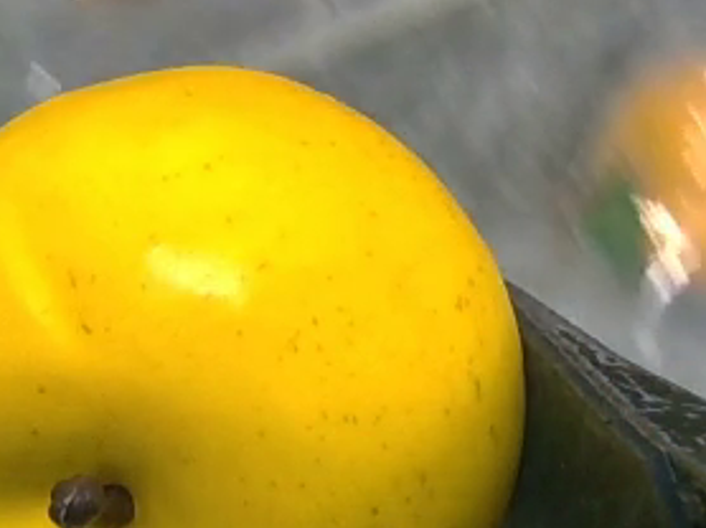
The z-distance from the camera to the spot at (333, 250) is 105 mm.
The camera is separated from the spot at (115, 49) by 338 mm.
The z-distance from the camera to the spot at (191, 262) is 99 mm.
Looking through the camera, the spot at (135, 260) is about 98 mm away.
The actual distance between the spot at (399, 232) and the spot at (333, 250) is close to 10 mm.
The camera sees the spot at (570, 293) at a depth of 375 mm.
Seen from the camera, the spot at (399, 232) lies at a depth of 112 mm.
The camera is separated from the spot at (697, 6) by 418 mm.
